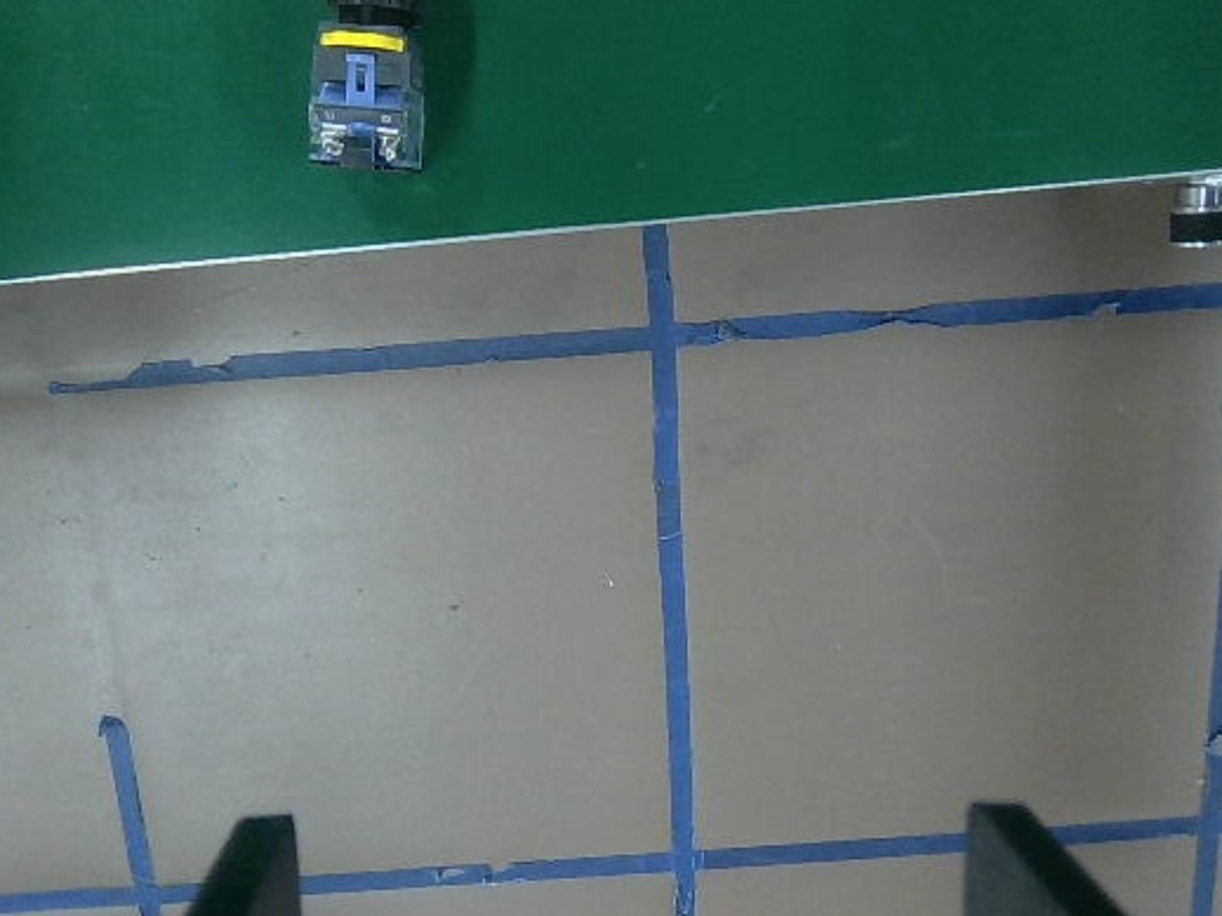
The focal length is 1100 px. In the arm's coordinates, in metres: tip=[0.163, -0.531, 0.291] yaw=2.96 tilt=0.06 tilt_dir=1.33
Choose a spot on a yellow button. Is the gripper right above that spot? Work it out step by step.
Yellow button: at (370, 38)
Spot straight below the gripper: (576, 459)
Gap right in the image: about -0.061 m
Gap up in the image: about 0.147 m
Image right, in the arm's axes = (cos(yaw), sin(yaw)) = (cos(2.96), sin(2.96)) = (-0.984, 0.181)
Image up, in the arm's axes = (-sin(yaw), cos(yaw)) = (-0.181, -0.984)
Move = gap right * image right + gap up * image up = -0.061 * (-0.984, 0.181) + 0.147 * (-0.181, -0.984) = (0.033, -0.156) m
New position = tip + move = (0.163, -0.531) + (0.033, -0.156) = (0.196, -0.687) m
Distance to move = sqrt(0.033^2 + (-0.156)^2) = 0.159 m
Lined up (within 0.02 m)? 0.159 >= 0.02, so no
